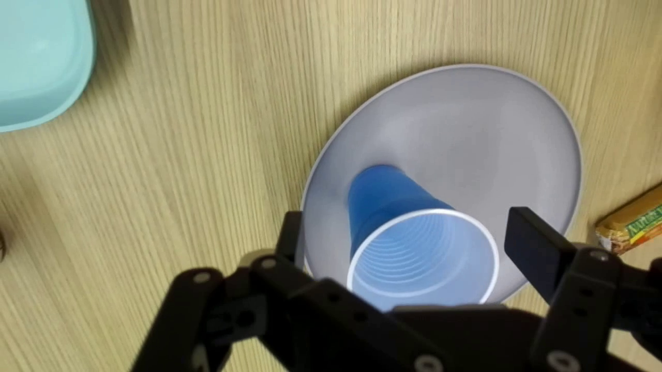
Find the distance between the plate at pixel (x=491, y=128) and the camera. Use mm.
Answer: 326
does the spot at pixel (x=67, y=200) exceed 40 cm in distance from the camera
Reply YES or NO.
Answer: NO
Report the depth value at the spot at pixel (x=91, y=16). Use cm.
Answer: 22.1
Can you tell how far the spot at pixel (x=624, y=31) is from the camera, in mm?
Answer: 316
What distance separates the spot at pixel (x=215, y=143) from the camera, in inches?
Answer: 11.5
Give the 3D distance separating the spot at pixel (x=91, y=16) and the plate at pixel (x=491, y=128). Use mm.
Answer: 301
